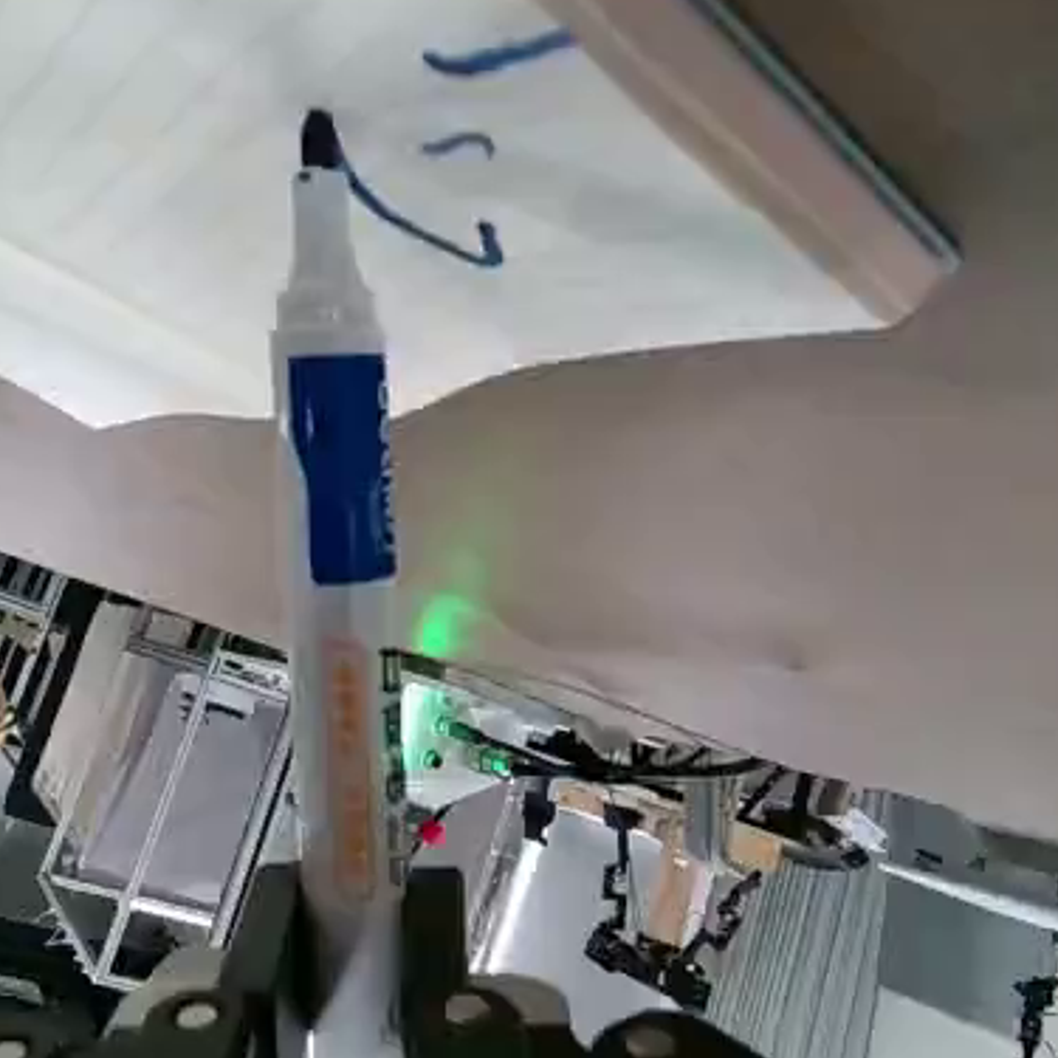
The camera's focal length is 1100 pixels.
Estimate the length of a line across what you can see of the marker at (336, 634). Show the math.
Actual size: about 1.2 cm
Edge pixels: (289, 637), (385, 632)
Size in pixels = sqrt((385 - 289)^2 + (637 - 632)^2) = 96 px
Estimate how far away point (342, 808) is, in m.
0.13
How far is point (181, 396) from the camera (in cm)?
27.7
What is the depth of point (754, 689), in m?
0.48
